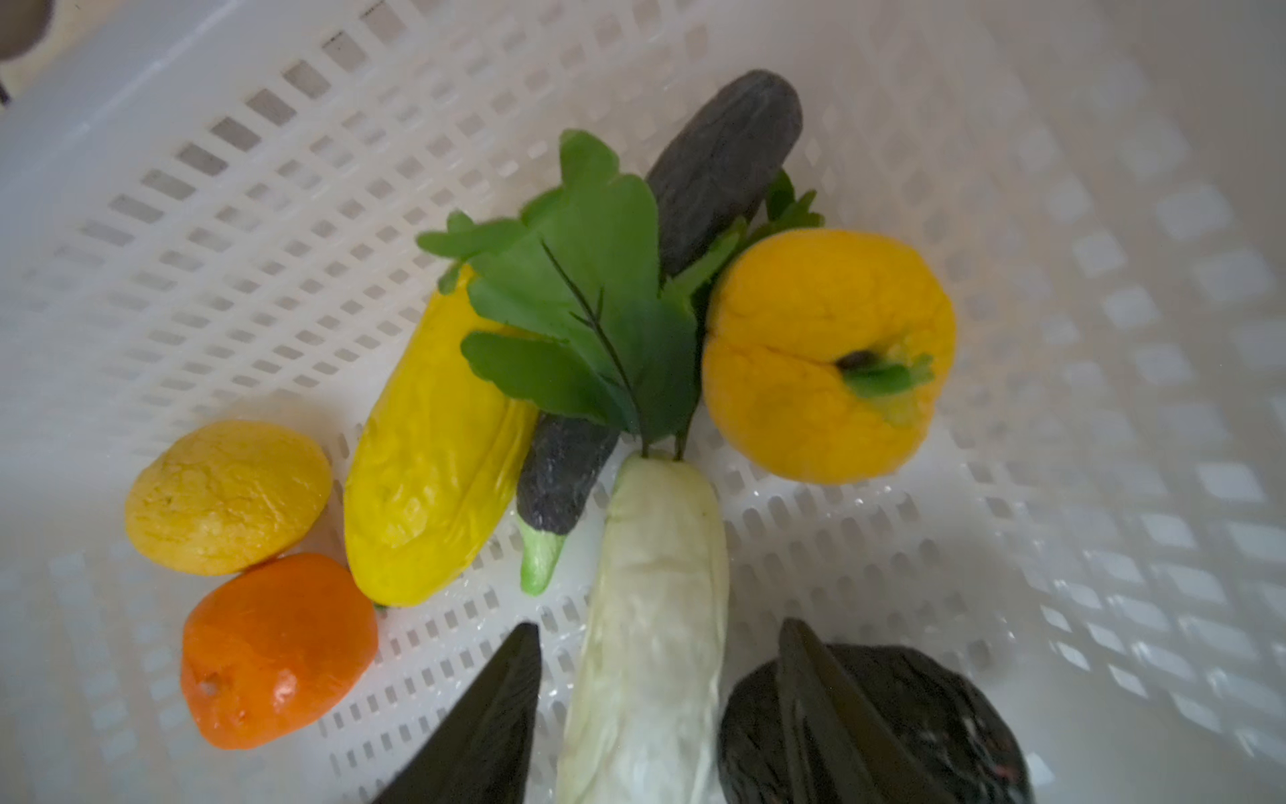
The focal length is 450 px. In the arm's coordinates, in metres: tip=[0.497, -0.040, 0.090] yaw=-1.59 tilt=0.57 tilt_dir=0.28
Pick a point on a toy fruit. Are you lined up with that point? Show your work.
Toy fruit: pixel (828, 358)
Spot straight below the gripper: (670, 605)
Error right in the image ≈ 0.037 m
Error up in the image ≈ 0.057 m
Image right, in the arm's axes = (cos(yaw), sin(yaw)) = (cos(-1.59), sin(-1.59)) = (-0.019, -1.000)
Image up, in the arm's axes = (-sin(yaw), cos(yaw)) = (1.000, -0.019)
Move = error right * image right + error up * image up = 0.037 * (-0.019, -1.000) + 0.057 * (1.000, -0.019) = (0.056, -0.038) m
Goal = tip + move = (0.497, -0.040) + (0.056, -0.038) = (0.553, -0.078) m
Length of the move = sqrt(0.056^2 + (-0.038)^2) = 0.068 m
Lined up (within 0.02 m)? 0.068 >= 0.02, so no
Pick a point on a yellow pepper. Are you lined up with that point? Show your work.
Yellow pepper: pixel (444, 442)
Spot straight below the gripper: (670, 605)
Error right in the image ≈ -0.065 m
Error up in the image ≈ 0.040 m
Image right, in the arm's axes = (cos(yaw), sin(yaw)) = (cos(-1.59), sin(-1.59)) = (-0.019, -1.000)
Image up, in the arm's axes = (-sin(yaw), cos(yaw)) = (1.000, -0.019)
Move = error right * image right + error up * image up = -0.065 * (-0.019, -1.000) + 0.040 * (1.000, -0.019) = (0.041, 0.064) m
Goal = tip + move = (0.497, -0.040) + (0.041, 0.064) = (0.538, 0.024) m
Length of the move = sqrt(0.041^2 + 0.064^2) = 0.076 m
Lined up (within 0.02 m)? 0.076 >= 0.02, so no
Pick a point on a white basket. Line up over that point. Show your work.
White basket: pixel (234, 157)
Spot straight below the gripper: (670, 605)
Error right in the image ≈ -0.086 m
Error up in the image ≈ 0.096 m
Image right, in the arm's axes = (cos(yaw), sin(yaw)) = (cos(-1.59), sin(-1.59)) = (-0.019, -1.000)
Image up, in the arm's axes = (-sin(yaw), cos(yaw)) = (1.000, -0.019)
Move = error right * image right + error up * image up = -0.086 * (-0.019, -1.000) + 0.096 * (1.000, -0.019) = (0.098, 0.084) m
Goal = tip + move = (0.497, -0.040) + (0.098, 0.084) = (0.595, 0.044) m
Length of the move = sqrt(0.098^2 + 0.084^2) = 0.129 m
Lined up to begin with (within 0.02 m)? 0.129 >= 0.02, so no
